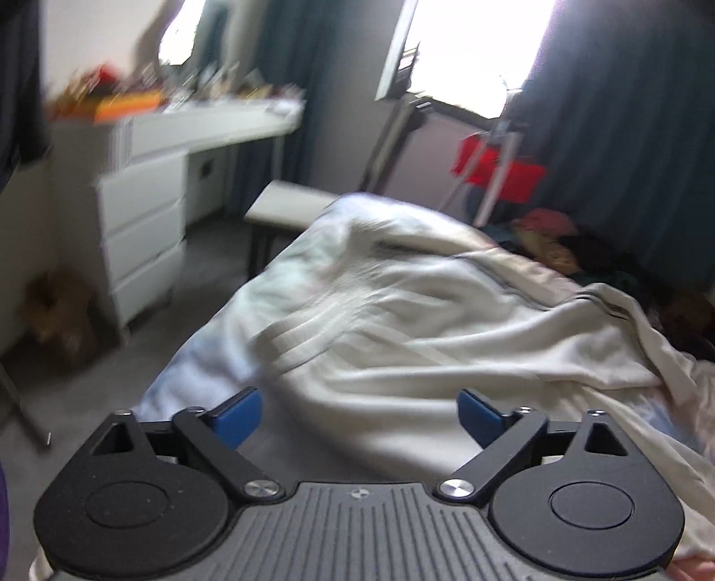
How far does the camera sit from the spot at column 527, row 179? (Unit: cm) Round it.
116 centimetres.

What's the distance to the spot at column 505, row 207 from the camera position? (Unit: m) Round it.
1.48 metres.

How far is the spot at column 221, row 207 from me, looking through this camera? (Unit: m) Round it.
1.89 metres.

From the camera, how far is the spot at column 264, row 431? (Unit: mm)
257 millimetres.

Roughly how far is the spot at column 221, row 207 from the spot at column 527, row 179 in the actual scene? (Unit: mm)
1714 millimetres.

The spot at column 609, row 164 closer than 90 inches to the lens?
Yes.

